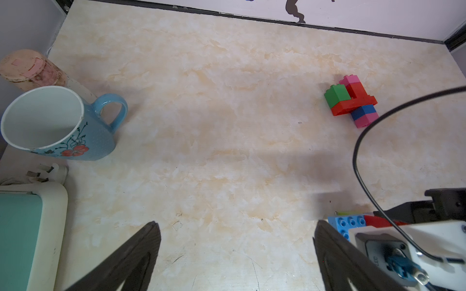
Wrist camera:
For a straight-on approach to the blue floral ceramic mug seen at (52, 124), what lateral and vertical repositioning does the gripper need first?
Options: 260 mm left and 1 mm up | 260 mm right and 1 mm up
260 mm left and 1 mm up
Advance the TCP 200 mm along its approach direction: would it remain short of the blue lego brick seen at (366, 109)?
Options: No | Yes
Yes
Looking at the gripper, is the blue lego brick seen at (366, 109) off to its left or its right?
Options: right | left
right
